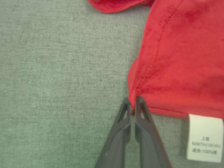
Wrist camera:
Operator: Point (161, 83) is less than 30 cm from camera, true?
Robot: Yes
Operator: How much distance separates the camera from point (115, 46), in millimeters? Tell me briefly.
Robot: Measured from the camera, point (115, 46) is 130 mm away.
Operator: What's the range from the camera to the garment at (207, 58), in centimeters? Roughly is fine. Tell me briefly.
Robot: The depth of the garment at (207, 58) is 12 cm.
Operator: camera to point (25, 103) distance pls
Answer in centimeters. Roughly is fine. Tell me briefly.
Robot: Point (25, 103) has a depth from the camera of 11 cm.
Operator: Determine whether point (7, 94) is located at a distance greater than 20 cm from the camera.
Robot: No
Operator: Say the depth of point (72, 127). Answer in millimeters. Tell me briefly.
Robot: Along the camera's viewing axis, point (72, 127) is 103 mm out.
